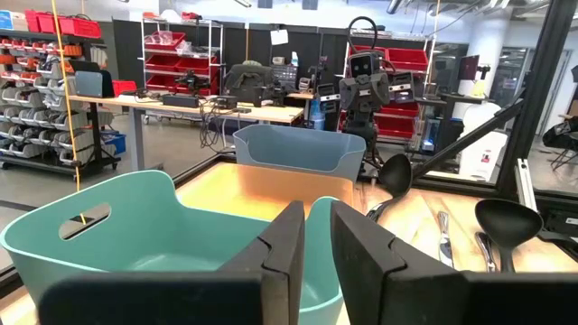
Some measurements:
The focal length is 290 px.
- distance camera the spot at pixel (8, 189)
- 2.35 m
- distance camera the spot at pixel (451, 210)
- 0.62 m
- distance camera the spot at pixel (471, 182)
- 0.75 m
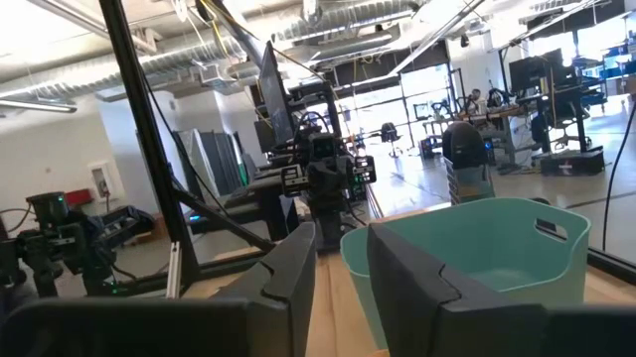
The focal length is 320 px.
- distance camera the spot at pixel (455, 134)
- 0.51 m
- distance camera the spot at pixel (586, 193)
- 2.75 m
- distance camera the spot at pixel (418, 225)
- 0.49 m
